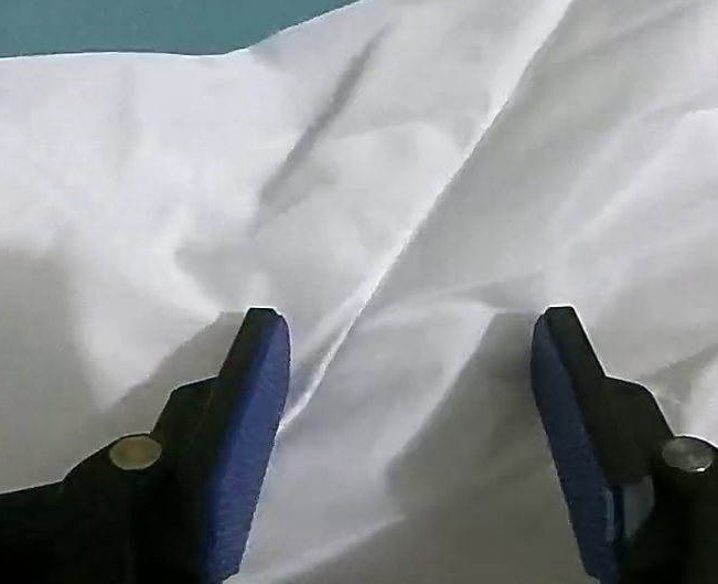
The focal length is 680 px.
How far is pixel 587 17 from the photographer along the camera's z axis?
0.155 m

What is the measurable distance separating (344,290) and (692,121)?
0.092m

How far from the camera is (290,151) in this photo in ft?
0.484

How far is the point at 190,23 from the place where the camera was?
197mm

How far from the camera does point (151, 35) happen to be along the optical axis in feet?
0.634

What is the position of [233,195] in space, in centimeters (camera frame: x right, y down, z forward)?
(-2.7, -2.0, 14.4)

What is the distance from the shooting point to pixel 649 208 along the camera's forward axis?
5.46 inches

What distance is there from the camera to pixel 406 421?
0.399ft

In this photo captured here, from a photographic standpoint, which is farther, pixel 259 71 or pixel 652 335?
pixel 259 71

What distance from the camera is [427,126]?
0.478 ft

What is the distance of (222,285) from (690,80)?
12.0 centimetres

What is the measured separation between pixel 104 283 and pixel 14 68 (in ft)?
0.214

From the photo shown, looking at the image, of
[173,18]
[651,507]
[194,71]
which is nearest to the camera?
[651,507]

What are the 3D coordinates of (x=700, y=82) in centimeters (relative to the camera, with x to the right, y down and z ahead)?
(8.5, -4.9, 14.8)

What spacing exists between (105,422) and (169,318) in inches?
0.97

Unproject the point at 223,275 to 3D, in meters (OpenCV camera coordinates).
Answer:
(-0.027, -0.003, 0.136)

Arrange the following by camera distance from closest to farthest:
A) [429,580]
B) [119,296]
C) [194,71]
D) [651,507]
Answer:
[651,507] → [429,580] → [119,296] → [194,71]

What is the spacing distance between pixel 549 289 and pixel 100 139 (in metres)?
0.103

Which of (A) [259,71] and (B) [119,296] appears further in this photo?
(A) [259,71]

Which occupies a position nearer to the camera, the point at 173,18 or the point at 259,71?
the point at 259,71

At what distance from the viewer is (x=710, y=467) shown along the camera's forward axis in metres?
0.074

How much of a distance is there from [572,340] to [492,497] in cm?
3.3

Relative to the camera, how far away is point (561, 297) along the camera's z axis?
13.1 cm
